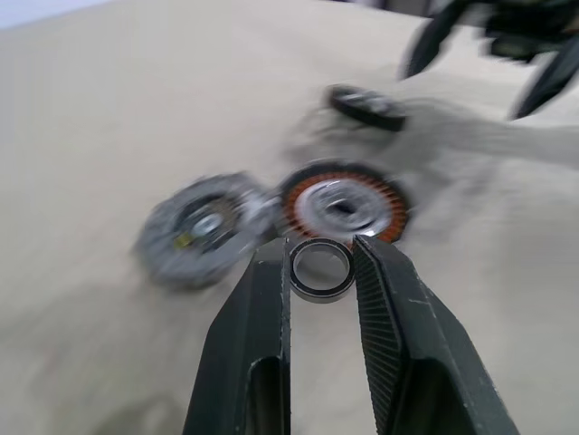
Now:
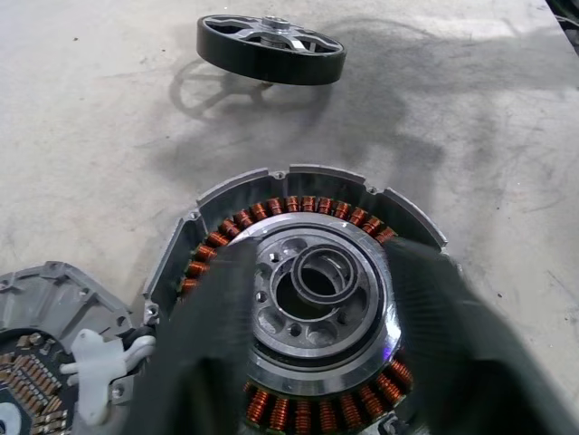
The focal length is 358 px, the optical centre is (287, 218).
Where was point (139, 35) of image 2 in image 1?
[293, 88]
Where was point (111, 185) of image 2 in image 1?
[262, 156]
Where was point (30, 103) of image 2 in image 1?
[231, 112]
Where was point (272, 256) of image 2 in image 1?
[333, 193]
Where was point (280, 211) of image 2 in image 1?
[343, 178]
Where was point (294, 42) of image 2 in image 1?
[378, 105]
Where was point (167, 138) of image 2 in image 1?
[292, 144]
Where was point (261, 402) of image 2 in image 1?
[311, 236]
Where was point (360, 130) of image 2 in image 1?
[406, 161]
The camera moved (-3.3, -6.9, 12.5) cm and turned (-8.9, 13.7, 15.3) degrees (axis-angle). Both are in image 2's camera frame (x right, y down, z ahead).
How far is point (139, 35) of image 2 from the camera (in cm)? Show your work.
In image 1: (293, 88)
Lens distortion: small
Corrected for the turn = (293, 88) rotated by (8.9, -13.7, -15.3) degrees = (157, 30)
Shift in x = 157 - 139 = 18 px
Pixels from centre = 157 - 287 = -130 px
Depth = (focal length * move right - pixels from centre * move ahead) / shift = (358 * (-3.3) - (-130) * 12.5) / 18 = (-1181.4 - (-1625)) / 18 = 443.6 / 18 = 24.6 cm
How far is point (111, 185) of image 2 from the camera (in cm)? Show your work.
In image 1: (262, 156)
Lens distortion: small
Corrected for the turn = (262, 156) rotated by (8.9, -13.7, -15.3) degrees = (146, 114)
Shift in y = 114 - 185 = -71 px
Pixels from centre = 114 - 218 = -104 px
Depth = (focal length * move down - pixels from centre * move ahead) / shift = (358 * (-6.9) - (-104) * 12.5) / (-71) = (-2470.2 - (-1300)) / (-71) = -1170.2 / (-71) = 16.5 cm
